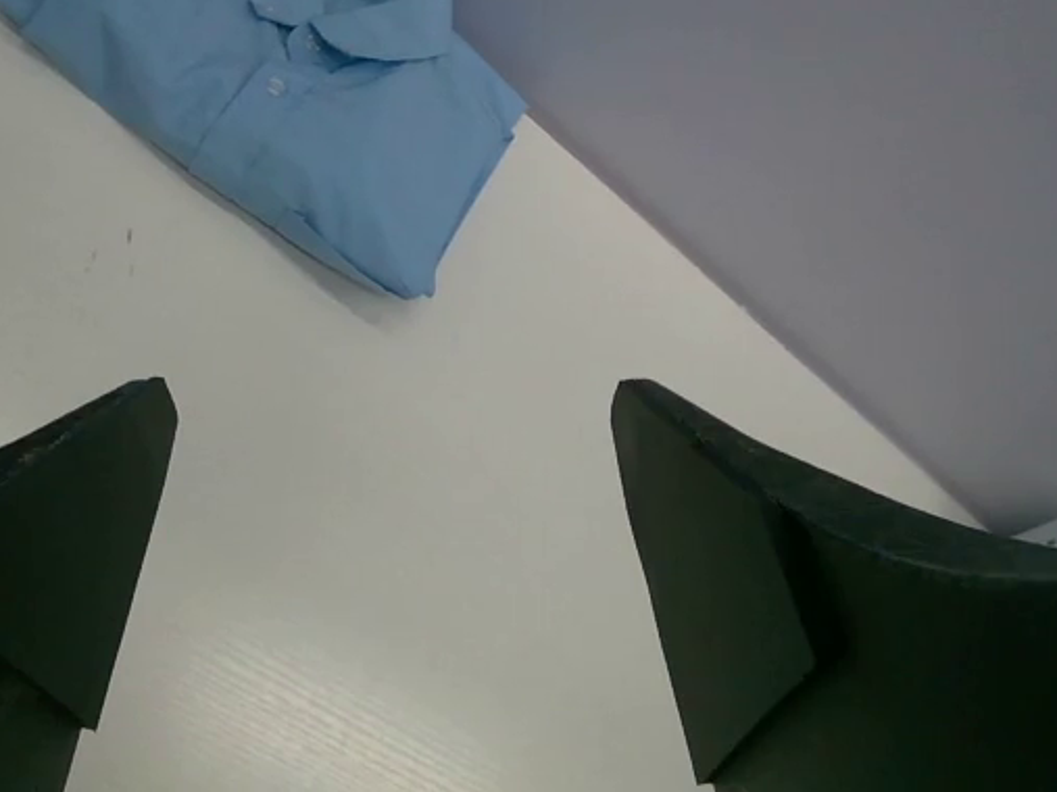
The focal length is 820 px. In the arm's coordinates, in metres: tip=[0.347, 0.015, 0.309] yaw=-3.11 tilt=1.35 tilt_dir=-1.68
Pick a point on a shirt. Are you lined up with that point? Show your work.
Shirt: at (238, 23)
Going straight down, the gripper lands at: (86, 567)
Gap right in the picture ≈ 0.031 m
Gap up in the picture ≈ 0.311 m
Picture right, in the arm's axes = (cos(yaw), sin(yaw)) = (cos(-3.11), sin(-3.11)) = (-1.000, -0.032)
Picture up, in the arm's axes = (-sin(yaw), cos(yaw)) = (0.032, -1.000)
Move = gap right * picture right + gap up * picture up = 0.031 * (-1.000, -0.032) + 0.311 * (0.032, -1.000) = (-0.021, -0.312) m
Goal = tip + move = (0.347, 0.015) + (-0.021, -0.312) = (0.326, -0.297) m
Length of the move = sqrt((-0.021)^2 + (-0.312)^2) = 0.313 m
Lined up (within 0.02 m)? 0.313 >= 0.02, so no
